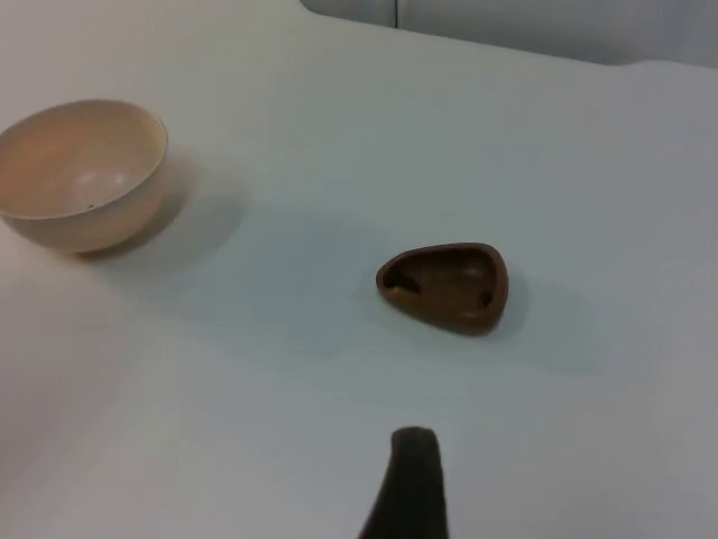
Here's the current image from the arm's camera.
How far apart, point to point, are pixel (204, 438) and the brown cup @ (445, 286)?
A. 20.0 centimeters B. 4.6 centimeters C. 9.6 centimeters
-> A.
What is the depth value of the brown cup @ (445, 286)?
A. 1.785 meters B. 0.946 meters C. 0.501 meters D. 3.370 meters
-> C.
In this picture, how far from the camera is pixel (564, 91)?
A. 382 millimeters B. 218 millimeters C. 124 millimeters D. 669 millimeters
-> D.
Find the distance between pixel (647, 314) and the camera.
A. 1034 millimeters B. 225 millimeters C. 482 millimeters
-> C.
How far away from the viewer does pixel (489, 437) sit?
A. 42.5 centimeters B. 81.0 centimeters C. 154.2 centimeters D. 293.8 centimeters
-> A.
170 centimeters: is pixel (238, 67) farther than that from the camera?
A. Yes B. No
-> B.
